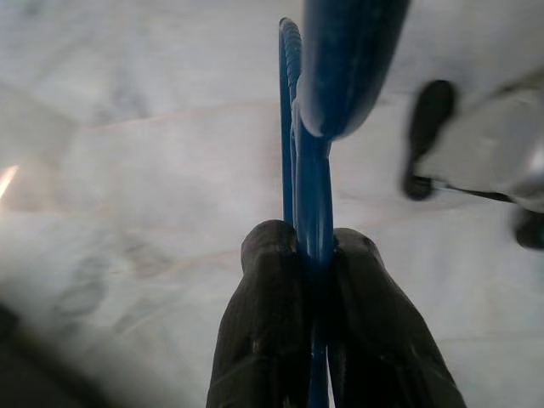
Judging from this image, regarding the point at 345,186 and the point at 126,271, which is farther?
the point at 126,271

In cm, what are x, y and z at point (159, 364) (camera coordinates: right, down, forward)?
(-29.4, 40.0, 86.0)

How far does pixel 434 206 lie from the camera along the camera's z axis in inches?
23.17

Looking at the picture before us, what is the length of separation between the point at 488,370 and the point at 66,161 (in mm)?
1040

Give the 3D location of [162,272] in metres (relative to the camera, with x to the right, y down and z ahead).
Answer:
(-0.254, 0.151, 0.767)

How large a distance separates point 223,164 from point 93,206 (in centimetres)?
35.8

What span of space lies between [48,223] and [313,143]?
0.927 meters

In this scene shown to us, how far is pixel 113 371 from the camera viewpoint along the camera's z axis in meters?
0.896

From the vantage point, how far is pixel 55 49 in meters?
0.725

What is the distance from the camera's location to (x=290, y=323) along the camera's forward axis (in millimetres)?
61

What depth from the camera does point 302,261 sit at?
0.078 metres

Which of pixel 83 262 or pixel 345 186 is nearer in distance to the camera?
pixel 345 186

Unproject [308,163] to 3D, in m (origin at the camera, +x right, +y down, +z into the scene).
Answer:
(0.007, -0.009, 0.076)

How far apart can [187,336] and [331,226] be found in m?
0.827

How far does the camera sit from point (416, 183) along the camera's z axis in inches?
22.85

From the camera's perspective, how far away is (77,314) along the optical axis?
2.818 feet

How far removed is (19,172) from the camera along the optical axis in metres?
0.800

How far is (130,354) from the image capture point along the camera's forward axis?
0.867m

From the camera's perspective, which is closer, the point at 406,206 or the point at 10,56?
the point at 406,206

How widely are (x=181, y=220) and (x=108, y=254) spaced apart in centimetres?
22.4

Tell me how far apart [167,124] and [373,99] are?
62.0cm
